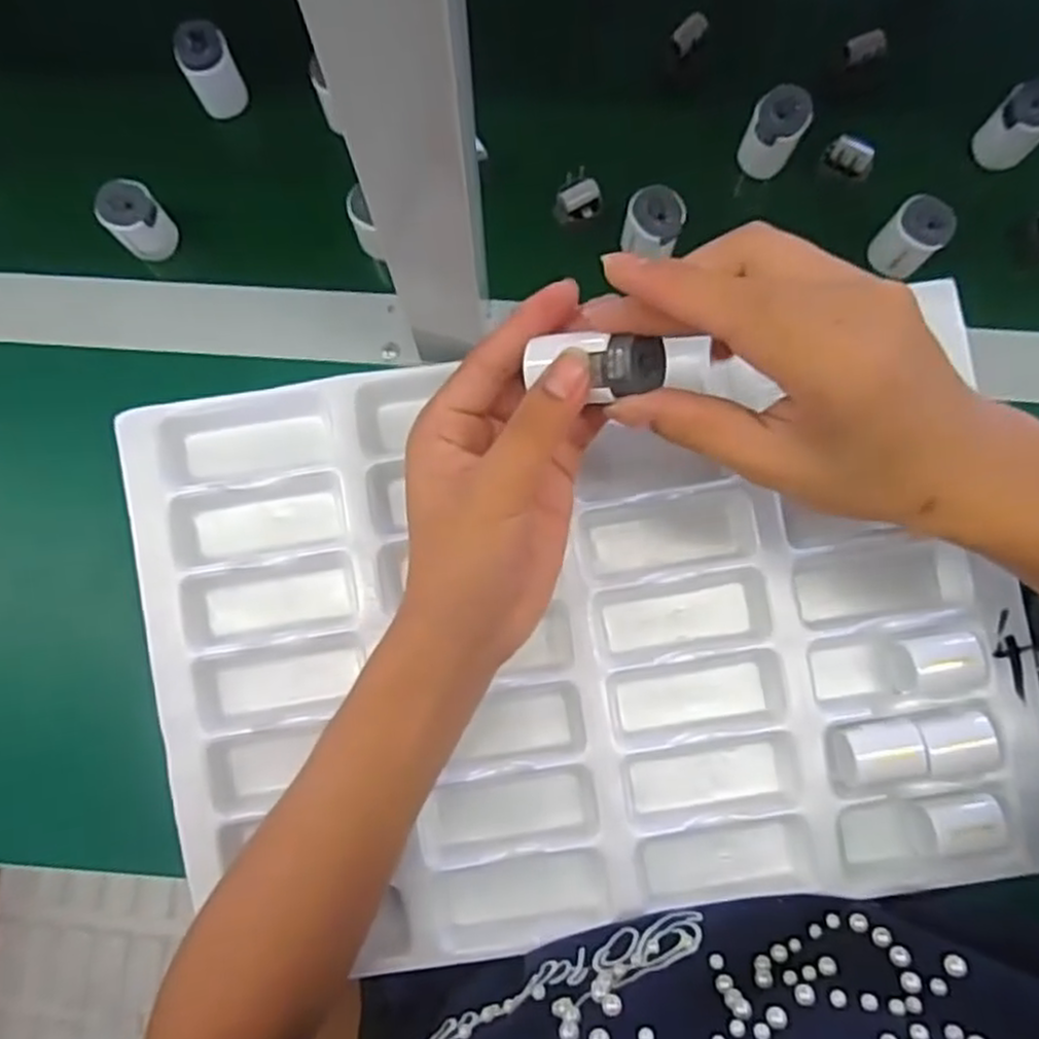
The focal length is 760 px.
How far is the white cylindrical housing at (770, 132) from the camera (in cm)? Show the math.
Endpoints: (798, 85), (751, 180)
Real span ~ 6.0 cm
Apparent span = sqrt((798 - 751)**2 + (180 - 85)**2) = 106 px
Depth = focal length * real span / apparent span = 760 * 6.0 / 106 = 43.0 cm
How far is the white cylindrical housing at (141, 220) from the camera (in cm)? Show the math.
Endpoints: (101, 185), (173, 257)
Real span ~ 5.8 cm
Apparent span = sqrt((173 - 101)**2 + (257 - 185)**2) = 102 px
Depth = focal length * real span / apparent span = 760 * 5.8 / 102 = 43.2 cm
